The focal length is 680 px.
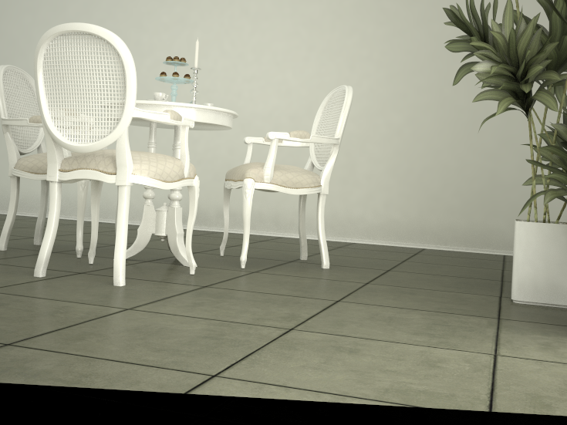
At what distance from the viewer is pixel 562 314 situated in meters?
2.73

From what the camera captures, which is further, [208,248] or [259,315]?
[208,248]

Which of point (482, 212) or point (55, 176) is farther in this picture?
point (482, 212)

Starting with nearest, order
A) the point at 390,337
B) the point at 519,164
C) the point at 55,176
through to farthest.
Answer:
1. the point at 390,337
2. the point at 55,176
3. the point at 519,164

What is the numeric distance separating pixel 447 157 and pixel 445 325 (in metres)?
3.31

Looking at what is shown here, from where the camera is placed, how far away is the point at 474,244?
5440 millimetres

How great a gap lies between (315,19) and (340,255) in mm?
2318

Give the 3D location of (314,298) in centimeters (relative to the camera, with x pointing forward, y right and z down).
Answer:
(279, 13, 35)

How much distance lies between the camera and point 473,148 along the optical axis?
543 cm

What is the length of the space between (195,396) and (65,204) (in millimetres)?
5252

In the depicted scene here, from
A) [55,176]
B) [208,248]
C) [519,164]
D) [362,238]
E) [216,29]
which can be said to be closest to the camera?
[55,176]

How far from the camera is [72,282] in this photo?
285 centimetres

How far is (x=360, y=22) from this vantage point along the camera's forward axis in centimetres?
569

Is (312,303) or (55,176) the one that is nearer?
(312,303)

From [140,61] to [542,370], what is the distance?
17.4ft

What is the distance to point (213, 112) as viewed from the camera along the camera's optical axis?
3.47 m

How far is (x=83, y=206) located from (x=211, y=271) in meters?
0.82

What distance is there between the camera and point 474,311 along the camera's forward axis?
2.69m

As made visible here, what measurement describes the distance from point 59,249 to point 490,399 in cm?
306

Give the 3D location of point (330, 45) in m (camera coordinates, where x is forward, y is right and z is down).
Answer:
(5.78, 0.40, -1.44)

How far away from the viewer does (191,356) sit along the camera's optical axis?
1773 millimetres

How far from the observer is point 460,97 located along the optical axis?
5446 millimetres

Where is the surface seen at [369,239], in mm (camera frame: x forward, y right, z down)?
(5713, 717, 225)
